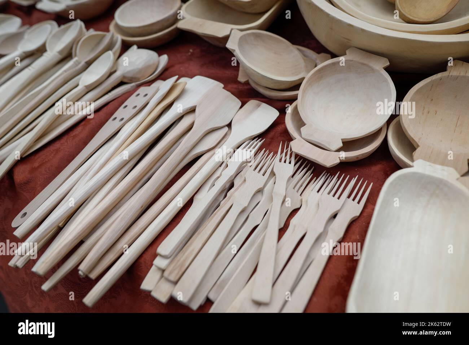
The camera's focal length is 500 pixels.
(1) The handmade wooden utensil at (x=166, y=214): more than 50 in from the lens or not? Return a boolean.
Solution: False
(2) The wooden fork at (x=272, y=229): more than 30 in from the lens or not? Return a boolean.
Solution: False
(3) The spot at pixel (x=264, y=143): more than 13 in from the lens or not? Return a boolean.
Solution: True
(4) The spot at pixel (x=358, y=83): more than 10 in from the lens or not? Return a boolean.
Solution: True
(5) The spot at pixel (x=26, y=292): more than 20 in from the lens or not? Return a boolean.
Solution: True
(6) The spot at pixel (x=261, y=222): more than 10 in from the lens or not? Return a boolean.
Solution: True
